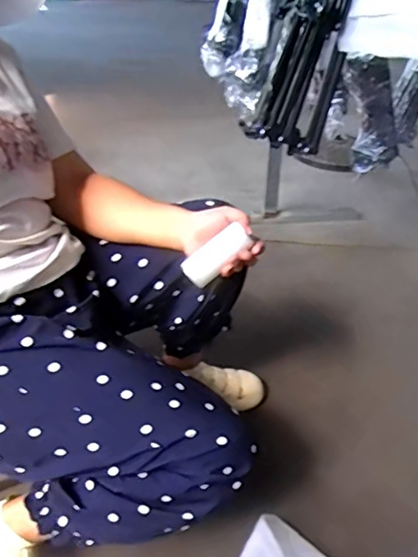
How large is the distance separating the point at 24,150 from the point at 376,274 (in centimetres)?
97.4

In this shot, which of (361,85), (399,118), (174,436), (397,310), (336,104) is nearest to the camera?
(174,436)

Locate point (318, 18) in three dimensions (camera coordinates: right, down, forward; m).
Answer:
(0.120, -0.283, 0.596)

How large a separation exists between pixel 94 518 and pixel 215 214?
0.453 meters

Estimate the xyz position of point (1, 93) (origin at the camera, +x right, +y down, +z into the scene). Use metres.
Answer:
(-0.275, -0.246, 0.765)

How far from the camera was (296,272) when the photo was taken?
1.480m

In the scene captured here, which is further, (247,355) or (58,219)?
(247,355)

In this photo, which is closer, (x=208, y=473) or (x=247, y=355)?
(x=208, y=473)

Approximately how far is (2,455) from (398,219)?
5.561 feet

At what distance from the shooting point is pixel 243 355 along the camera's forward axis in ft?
4.527

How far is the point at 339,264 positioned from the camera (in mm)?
1469

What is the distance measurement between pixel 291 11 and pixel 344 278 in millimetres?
933

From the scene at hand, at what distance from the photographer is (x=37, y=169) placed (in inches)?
31.93

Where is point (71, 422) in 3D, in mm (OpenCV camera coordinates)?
(-170, 180, 698)

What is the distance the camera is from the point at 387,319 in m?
1.370

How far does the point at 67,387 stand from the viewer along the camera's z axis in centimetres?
70.3

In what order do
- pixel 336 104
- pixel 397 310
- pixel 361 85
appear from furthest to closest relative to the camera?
1. pixel 397 310
2. pixel 336 104
3. pixel 361 85

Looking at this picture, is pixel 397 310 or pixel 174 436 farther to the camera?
pixel 397 310

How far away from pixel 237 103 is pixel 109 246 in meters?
0.334

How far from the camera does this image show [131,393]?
2.367ft

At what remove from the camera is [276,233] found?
72.05 inches

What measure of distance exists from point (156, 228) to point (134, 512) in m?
0.408

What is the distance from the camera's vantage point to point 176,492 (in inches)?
28.54
